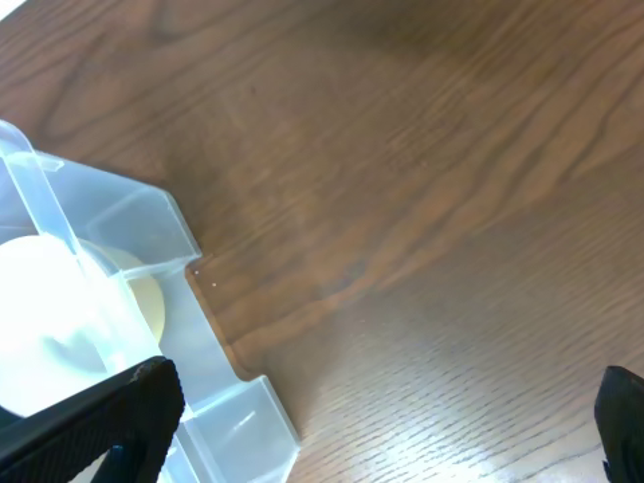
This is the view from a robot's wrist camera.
In this picture, the container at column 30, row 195 is left of the gripper or right?
Left.

How far ahead of the fingertips is the container, measured along the gripper's pointing direction?
12.6 cm.

In the wrist camera's image, what's the vertical gap between the container and the gripper's pointing direction?
Up 0.4 cm.

